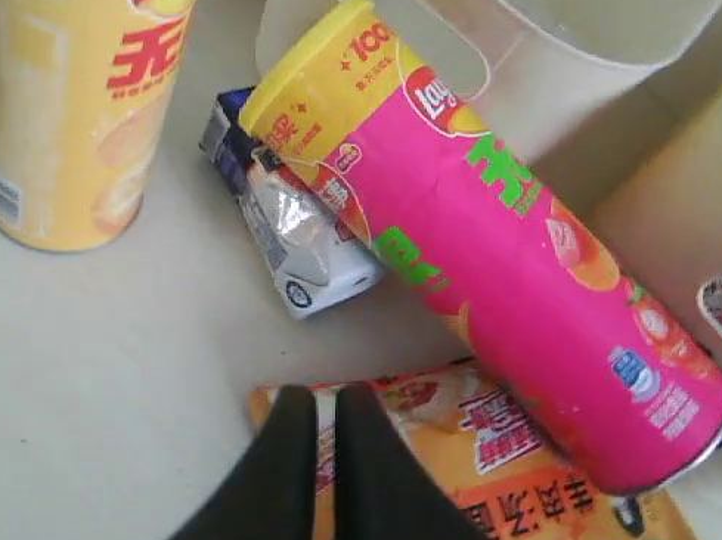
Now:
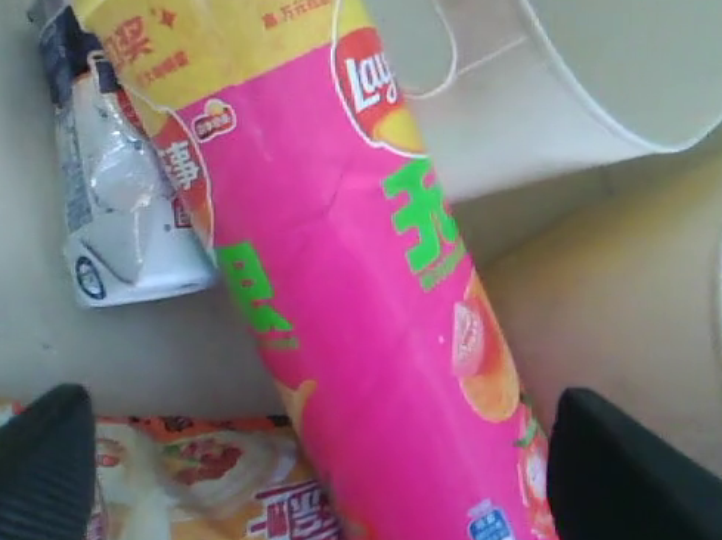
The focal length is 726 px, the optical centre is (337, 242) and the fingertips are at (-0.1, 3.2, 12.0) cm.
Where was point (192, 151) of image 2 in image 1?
[340, 181]
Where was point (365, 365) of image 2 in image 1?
[498, 278]
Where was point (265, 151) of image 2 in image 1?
[384, 164]
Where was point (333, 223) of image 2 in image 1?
[442, 193]
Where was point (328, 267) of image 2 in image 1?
[450, 222]
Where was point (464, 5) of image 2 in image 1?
[478, 28]
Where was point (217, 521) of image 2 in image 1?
[437, 425]
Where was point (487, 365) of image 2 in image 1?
[586, 255]
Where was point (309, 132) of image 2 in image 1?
[407, 142]
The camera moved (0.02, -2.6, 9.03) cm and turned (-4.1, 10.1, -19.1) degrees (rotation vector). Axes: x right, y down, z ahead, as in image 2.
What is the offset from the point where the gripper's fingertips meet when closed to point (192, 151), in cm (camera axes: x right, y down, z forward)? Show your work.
In image 1: (340, 181)
Lens distortion: small
Without the rotation = (340, 181) rotated by (4.1, -10.1, 19.1) degrees = (242, 111)
Disparity in x = 242 - 192 = 50 px
Pixels from centre = 242 - 337 = -95 px
Depth = (focal length * move right - pixels from centre * move ahead) / disparity = (726 * 0.02 - (-95) * 9.03) / 50 = (14.52 - (-857.85)) / 50 = 872.37 / 50 = 17.4 cm
Right of the camera = (x - centre x) * depth / focal length = (192 - 337) * 17.4 / 726 = -3.5 cm
Down from the camera = (y - centre y) * depth / focal length = (151 - 242) * 17.4 / 726 = -2.2 cm
From the fingertips = (right, down, depth) - fingertips = (-3.5, -2.2, 17.4) - (-0.1, 3.2, 12.0) = (-3.4, -5.4, 5.4) cm
If I closed now, would that point be between the fingertips? no
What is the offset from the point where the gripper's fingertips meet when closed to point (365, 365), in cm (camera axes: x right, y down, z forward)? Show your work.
In image 1: (498, 278)
Lens distortion: small
Without the rotation = (498, 278) rotated by (4.1, -10.1, 19.1) degrees = (358, 255)
Disparity in y = 255 - 365 = -110 px
Pixels from centre = 255 - 242 = 13 px
Depth = (focal length * move down - pixels from centre * move ahead) / disparity = (726 * (-2.6) - 13 * 9.03) / (-110) = (-1887.6 - 117.39) / (-110) = -2004.99 / (-110) = 18.2 cm
Right of the camera = (x - centre x) * depth / focal length = (365 - 337) * 18.2 / 726 = 0.7 cm
Down from the camera = (y - centre y) * depth / focal length = (365 - 242) * 18.2 / 726 = 3.1 cm
From the fingertips = (right, down, depth) - fingertips = (0.7, 3.1, 18.2) - (-0.1, 3.2, 12.0) = (0.8, -0.1, 6.2) cm
If I closed now, would that point be between the fingertips? no
